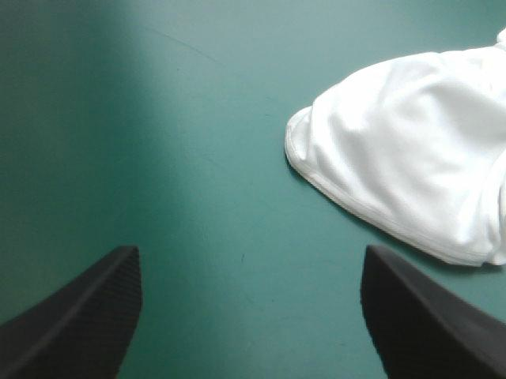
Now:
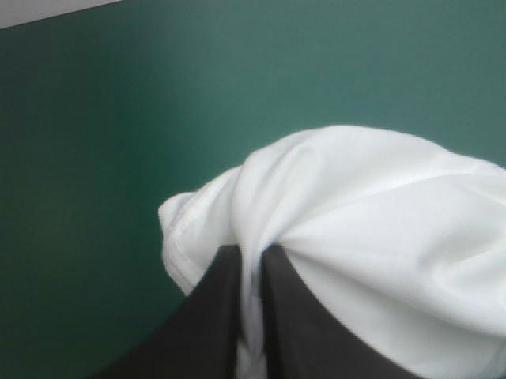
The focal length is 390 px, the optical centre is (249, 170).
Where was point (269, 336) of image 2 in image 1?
on the gripper
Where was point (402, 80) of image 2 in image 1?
out of view
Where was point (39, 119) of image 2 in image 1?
[20, 14]
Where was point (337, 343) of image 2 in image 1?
on the gripper
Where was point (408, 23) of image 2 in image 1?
out of view
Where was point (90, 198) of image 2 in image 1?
[53, 51]
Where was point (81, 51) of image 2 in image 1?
out of view
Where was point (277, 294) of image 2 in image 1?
on the gripper
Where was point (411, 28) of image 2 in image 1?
out of view
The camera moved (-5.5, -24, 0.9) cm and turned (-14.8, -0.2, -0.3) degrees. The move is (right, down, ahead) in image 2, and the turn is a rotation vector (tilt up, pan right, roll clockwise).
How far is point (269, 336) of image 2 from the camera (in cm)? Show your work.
Match in image 1: it moves with the camera, so can't triangulate
Depth ≈ 9.0 cm
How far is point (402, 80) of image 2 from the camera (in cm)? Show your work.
Match in image 1: out of view, so can't triangulate
Depth ≈ 38.3 cm
